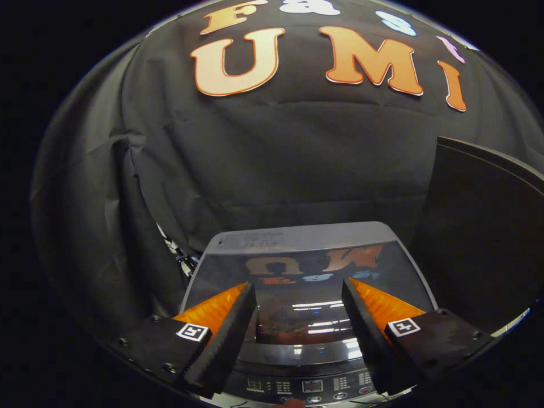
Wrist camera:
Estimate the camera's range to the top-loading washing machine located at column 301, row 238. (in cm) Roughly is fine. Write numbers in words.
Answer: Thirty-four centimetres.
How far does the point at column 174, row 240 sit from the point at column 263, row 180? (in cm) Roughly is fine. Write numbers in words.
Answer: Forty-seven centimetres.
